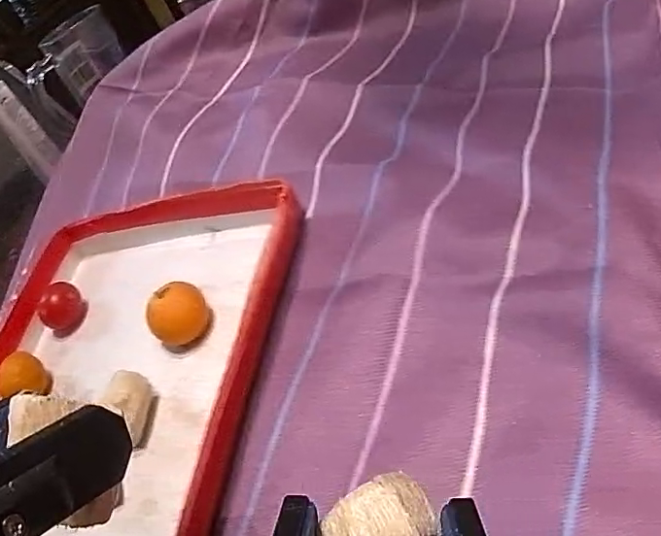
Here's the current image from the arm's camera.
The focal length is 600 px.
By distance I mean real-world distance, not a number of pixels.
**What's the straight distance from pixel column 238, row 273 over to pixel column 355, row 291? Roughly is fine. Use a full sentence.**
Between pixel column 238, row 273 and pixel column 355, row 291, the distance is 8 centimetres.

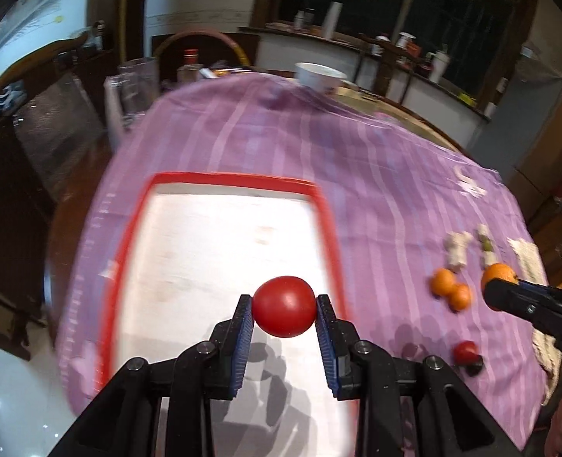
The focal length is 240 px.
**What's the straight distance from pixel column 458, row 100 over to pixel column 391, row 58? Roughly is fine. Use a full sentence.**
Between pixel column 458, row 100 and pixel column 391, row 58, the distance is 64 centimetres.

